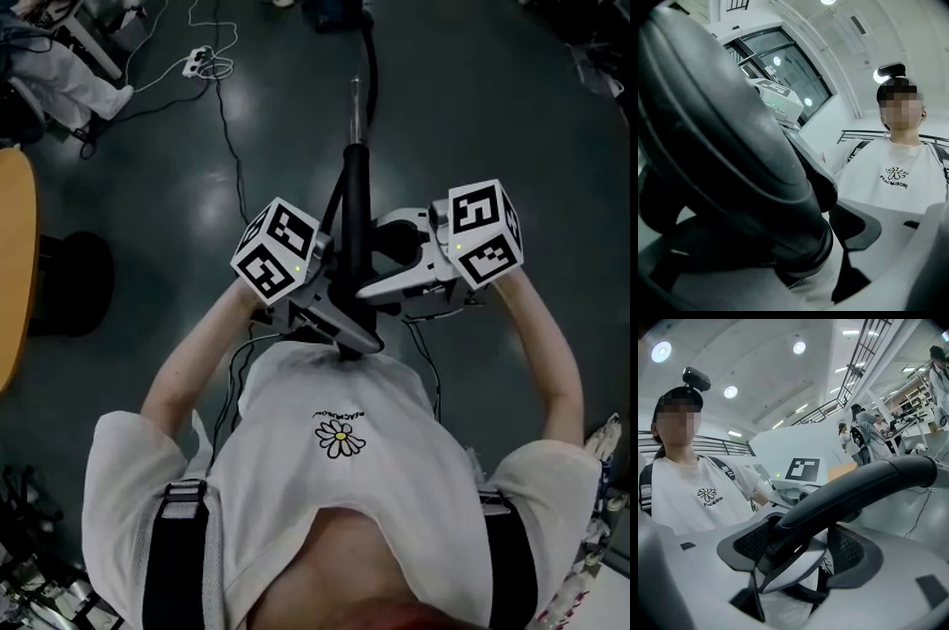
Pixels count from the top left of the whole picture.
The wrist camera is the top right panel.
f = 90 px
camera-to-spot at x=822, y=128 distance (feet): 10.2
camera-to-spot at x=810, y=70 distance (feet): 9.1
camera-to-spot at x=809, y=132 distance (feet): 9.5
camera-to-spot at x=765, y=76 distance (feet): 7.0
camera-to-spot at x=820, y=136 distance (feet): 10.2
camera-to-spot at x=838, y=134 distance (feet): 11.4
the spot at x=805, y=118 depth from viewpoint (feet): 10.0
